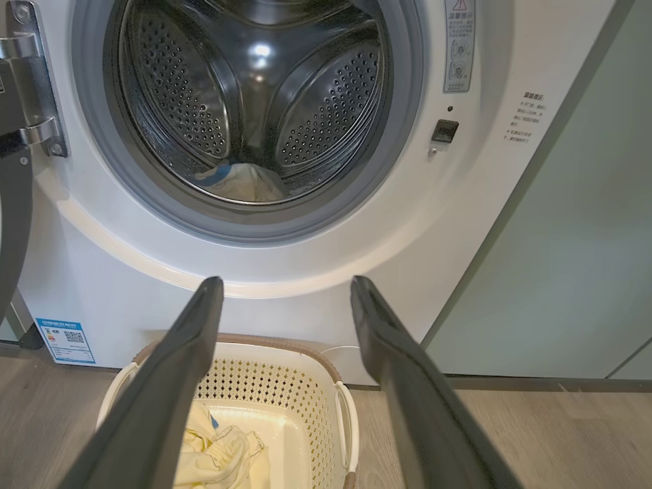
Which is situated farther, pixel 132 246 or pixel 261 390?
pixel 261 390

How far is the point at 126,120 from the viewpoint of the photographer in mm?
335

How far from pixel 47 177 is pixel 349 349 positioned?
47.1cm

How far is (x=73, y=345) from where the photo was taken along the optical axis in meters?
0.483

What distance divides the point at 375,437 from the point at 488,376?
10.70 inches

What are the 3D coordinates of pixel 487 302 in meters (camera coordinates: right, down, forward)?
(0.229, 0.084, 0.500)

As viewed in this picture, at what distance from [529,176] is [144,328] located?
1.767 feet

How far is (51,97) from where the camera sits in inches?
11.04

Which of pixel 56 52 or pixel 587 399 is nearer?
pixel 56 52

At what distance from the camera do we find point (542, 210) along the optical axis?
406mm

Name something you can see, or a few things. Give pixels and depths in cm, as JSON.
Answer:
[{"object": "steel drum", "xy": [255, 102], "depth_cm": 37.8}]

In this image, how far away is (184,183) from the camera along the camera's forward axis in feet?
1.369

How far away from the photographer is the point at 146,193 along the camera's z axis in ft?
1.177

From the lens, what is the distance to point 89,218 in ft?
1.193

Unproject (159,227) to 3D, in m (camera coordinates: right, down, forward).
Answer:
(-0.205, -0.020, 0.388)

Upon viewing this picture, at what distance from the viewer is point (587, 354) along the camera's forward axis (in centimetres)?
62.3

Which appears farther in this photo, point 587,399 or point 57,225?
point 587,399

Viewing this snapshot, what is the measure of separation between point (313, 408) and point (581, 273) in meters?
0.433
